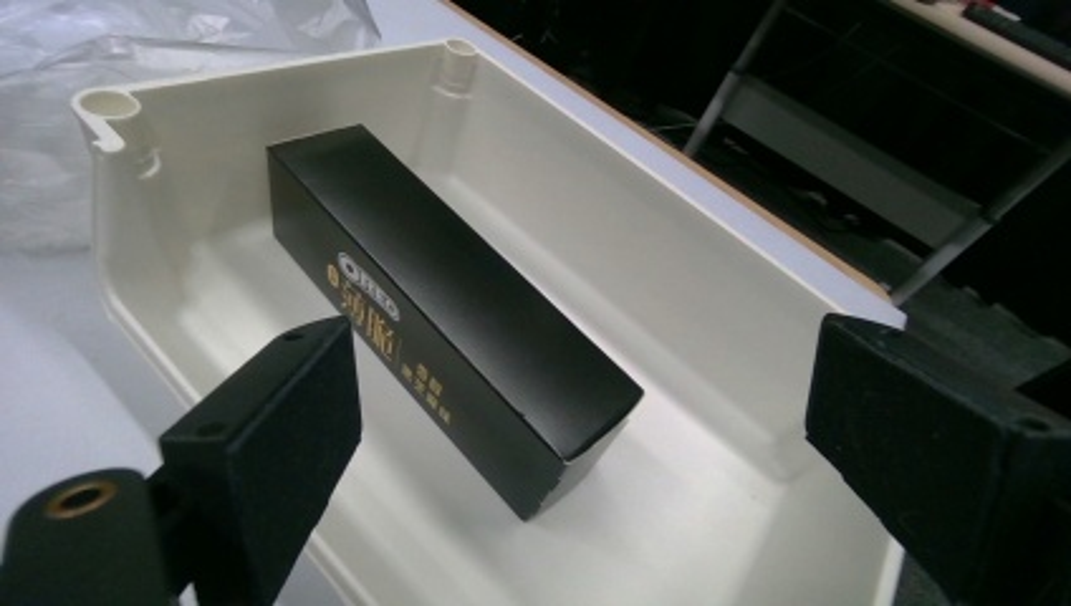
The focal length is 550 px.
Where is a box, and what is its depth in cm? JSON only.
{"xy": [511, 380], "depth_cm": 19.4}
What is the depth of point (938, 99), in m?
1.599
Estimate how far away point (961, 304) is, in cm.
208.6
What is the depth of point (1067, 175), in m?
1.779
